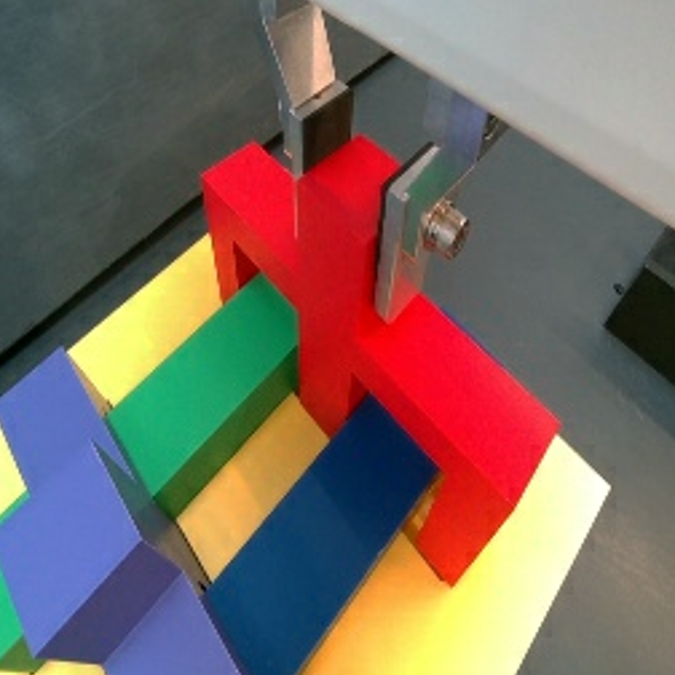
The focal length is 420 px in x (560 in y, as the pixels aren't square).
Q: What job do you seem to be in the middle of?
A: Assembling or taking apart coloured blocks
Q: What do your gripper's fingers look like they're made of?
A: They look like they're mostly made of metal.
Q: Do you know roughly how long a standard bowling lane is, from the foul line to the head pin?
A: About 18 metres (60 feet)
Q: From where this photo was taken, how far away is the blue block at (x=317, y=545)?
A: Estimated at 15.7 centimetres.
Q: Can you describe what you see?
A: A gripper is holding a red piece with an upright middle and side arms, among green and blue pieces on a yellow base, with a dark grey surface around them.
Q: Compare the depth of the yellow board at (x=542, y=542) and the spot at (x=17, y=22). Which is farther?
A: the spot at (x=17, y=22)
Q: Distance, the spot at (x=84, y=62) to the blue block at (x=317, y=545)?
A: The distance is about 29.6 centimetres.
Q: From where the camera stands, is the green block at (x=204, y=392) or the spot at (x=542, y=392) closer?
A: Should be the green block at (x=204, y=392).
